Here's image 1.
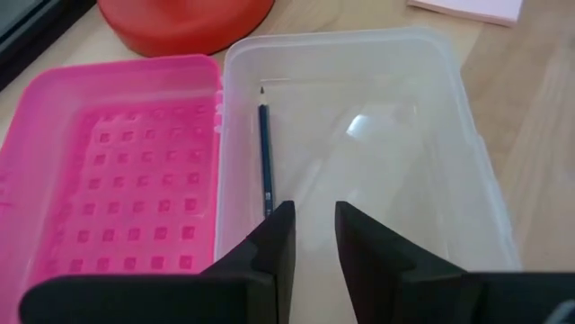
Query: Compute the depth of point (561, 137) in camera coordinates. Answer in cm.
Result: 17.5 cm
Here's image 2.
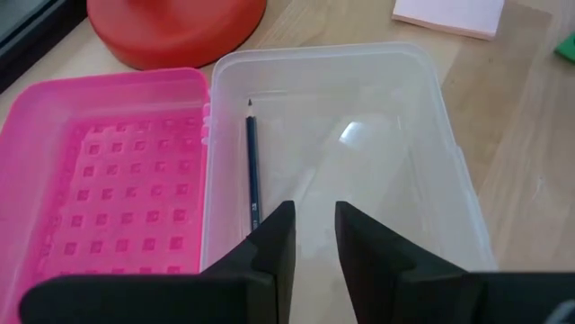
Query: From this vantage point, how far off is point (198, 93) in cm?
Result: 20.1 cm
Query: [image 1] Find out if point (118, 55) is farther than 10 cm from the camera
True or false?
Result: True
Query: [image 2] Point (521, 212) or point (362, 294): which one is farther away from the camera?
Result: Point (521, 212)
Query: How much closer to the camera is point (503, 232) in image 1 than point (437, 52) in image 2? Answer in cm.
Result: 8.8 cm
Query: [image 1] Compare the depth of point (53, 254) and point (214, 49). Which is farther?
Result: Point (214, 49)
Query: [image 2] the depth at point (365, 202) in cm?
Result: 17.5 cm
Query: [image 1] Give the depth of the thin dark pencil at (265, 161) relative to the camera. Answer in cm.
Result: 18.0 cm
